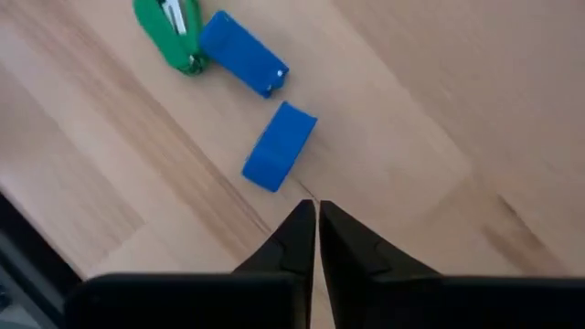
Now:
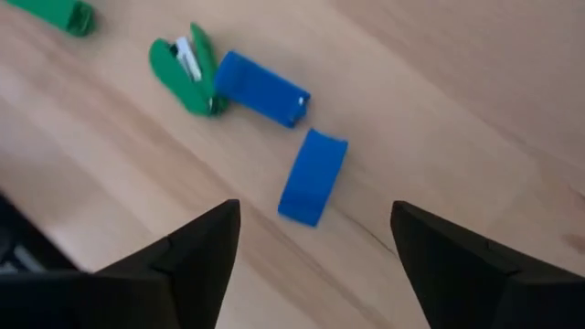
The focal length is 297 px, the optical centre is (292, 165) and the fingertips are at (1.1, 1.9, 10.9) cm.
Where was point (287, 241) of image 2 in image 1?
[238, 198]
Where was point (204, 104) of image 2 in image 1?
[184, 58]
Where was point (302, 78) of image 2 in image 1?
[284, 53]
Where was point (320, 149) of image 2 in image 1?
[290, 121]
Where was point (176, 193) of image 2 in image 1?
[139, 143]
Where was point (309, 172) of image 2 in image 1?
[277, 139]
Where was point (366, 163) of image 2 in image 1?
[330, 141]
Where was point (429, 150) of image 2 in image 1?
[386, 139]
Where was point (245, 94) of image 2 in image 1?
[227, 56]
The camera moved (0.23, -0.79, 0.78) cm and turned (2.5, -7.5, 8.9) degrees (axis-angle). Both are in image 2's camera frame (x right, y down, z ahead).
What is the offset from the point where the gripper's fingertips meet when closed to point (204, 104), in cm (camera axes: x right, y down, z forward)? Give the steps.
Match in image 1: (184, 58)
Lens distortion: small
With the camera's turn undone = (184, 58) rotated by (-2.5, 7.5, -8.9) degrees = (214, 90)
Parallax in y = 90 - 104 = -14 px
Pixels from centre = 90 - 165 = -75 px
Depth = (focal length · move down - pixels from centre · move ahead) / parallax = (297 · (-0.79) - (-75) · 0.78) / (-14) = (-234.63 - (-58.5)) / (-14) = -176.13 / (-14) = 12.6 cm
Right of the camera = (x - centre x) · depth / focal length = (204 - 292) · 12.6 / 297 = -3.7 cm
Down from the camera = (y - centre y) · depth / focal length = (104 - 165) · 12.6 / 297 = -2.6 cm
Offset = (right, down, depth) - fingertips = (-3.7, -2.6, 12.6) - (1.1, 1.9, 10.9) = (-4.8, -4.5, 1.7) cm
Between the fingers? no
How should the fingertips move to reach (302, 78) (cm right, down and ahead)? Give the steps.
Match in image 1: (284, 53)
Lens distortion: small
With the camera's turn undone = (284, 53) rotated by (-2.5, 7.5, -8.9) degrees = (307, 67)
Parallax in y = 67 - 78 = -11 px
Pixels from centre = 67 - 165 = -98 px
Depth = (focal length · move down - pixels from centre · move ahead) / parallax = (297 · (-0.79) - (-98) · 0.78) / (-11) = (-234.63 - (-76.44)) / (-11) = -158.19 / (-11) = 14.4 cm
Right of the camera = (x - centre x) · depth / focal length = (302 - 292) · 14.4 / 297 = 0.5 cm
Down from the camera = (y - centre y) · depth / focal length = (78 - 165) · 14.4 / 297 = -4.2 cm
Offset = (right, down, depth) - fingertips = (0.5, -4.2, 14.4) - (1.1, 1.9, 10.9) = (-0.6, -6.1, 3.5) cm
Between the fingers? no
